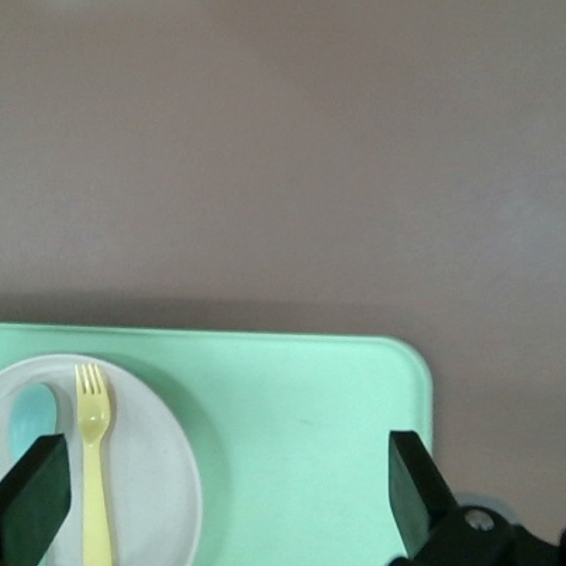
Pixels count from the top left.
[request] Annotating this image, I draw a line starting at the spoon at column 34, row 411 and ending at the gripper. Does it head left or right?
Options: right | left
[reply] right
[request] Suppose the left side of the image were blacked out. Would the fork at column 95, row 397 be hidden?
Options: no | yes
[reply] yes
